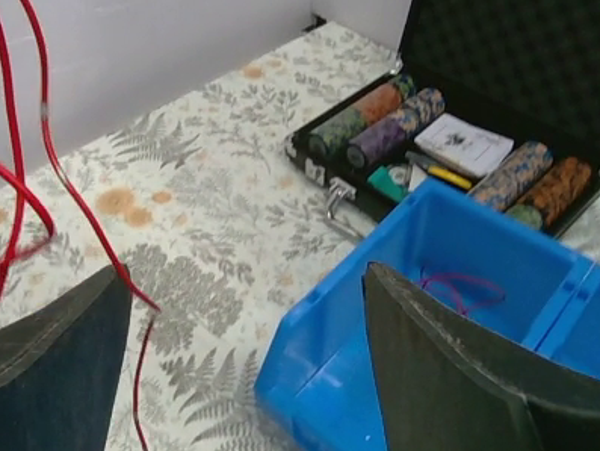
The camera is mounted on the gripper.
* **measured depth of the surface at (368, 26) (mm):** 921
* **spatial distance the surface at (263, 226) to the surface at (553, 276) (mm):** 296
* **true distance the surface at (368, 26) to the surface at (325, 117) (mm):** 272
* **depth to the surface at (263, 226) (mm):** 660
* **distance camera to the surface at (553, 276) (mm):** 501
* **nearer to lens (the surface at (150, 26) / the surface at (265, 289)):** surface at (265, 289)
* **the surface at (476, 18) z distance from camera (mm):** 712
* **the surface at (325, 117) camera depth (mm):** 728
